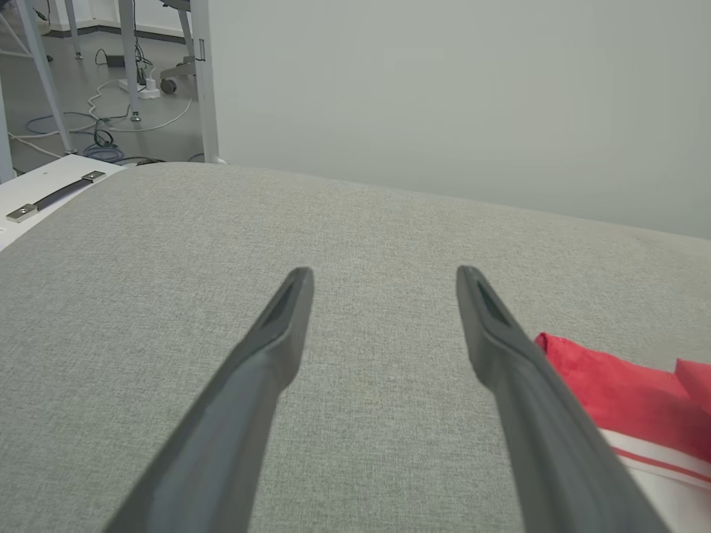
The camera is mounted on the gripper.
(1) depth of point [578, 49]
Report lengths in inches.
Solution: 21.5 inches
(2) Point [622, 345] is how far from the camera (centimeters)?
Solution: 29.4 centimeters
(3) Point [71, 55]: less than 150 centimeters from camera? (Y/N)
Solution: N
